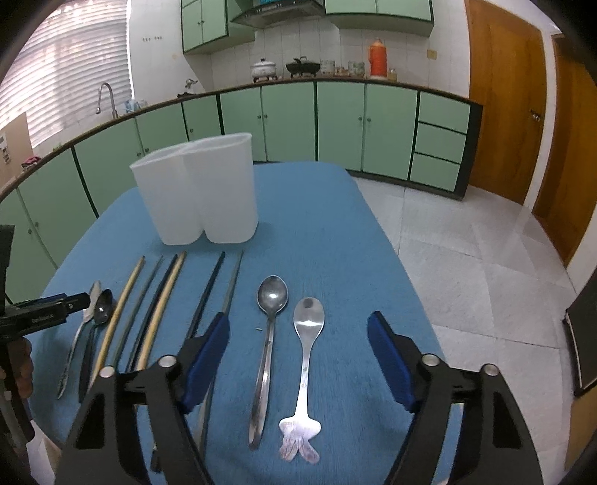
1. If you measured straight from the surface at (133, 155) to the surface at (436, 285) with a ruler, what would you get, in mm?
The distance is about 1903 millimeters.
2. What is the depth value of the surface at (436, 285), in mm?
Depth: 861 millimeters.
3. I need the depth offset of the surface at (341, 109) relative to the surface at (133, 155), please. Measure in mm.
Around 241 millimeters deeper.
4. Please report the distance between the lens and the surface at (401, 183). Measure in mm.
Roughly 1554 millimeters.
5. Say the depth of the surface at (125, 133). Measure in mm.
It's roughly 1015 millimeters from the lens.
